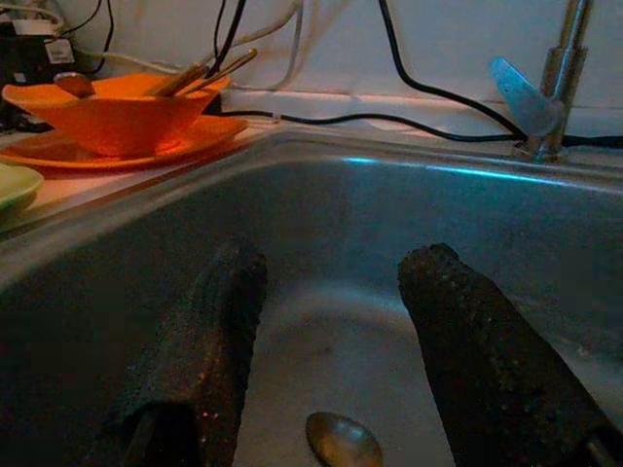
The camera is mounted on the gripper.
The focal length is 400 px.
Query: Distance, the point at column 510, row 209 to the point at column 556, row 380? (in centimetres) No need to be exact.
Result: 30 centimetres.
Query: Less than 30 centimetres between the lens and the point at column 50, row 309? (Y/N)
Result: Y.
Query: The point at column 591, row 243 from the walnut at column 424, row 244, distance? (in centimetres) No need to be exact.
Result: No walnut in view.
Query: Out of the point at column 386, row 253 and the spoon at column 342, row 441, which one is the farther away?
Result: The point at column 386, row 253.
